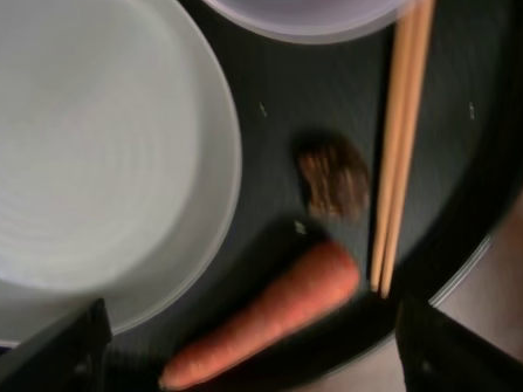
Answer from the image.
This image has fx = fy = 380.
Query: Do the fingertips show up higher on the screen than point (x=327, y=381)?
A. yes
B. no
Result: A
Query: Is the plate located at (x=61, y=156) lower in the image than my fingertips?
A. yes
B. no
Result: B
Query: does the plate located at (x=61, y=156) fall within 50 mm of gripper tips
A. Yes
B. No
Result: B
